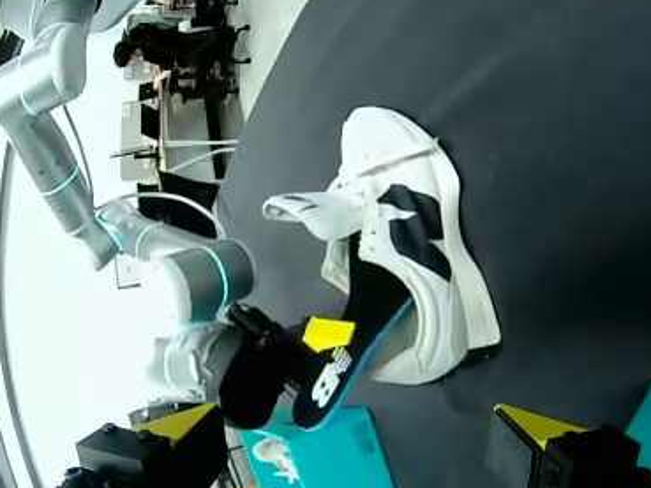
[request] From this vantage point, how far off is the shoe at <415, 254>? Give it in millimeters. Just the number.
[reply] 305
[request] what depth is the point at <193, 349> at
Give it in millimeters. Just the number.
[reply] 406
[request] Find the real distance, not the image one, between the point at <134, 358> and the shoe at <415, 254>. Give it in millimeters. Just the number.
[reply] 3121
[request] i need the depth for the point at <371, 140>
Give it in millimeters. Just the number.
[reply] 355
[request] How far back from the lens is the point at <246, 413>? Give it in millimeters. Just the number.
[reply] 328
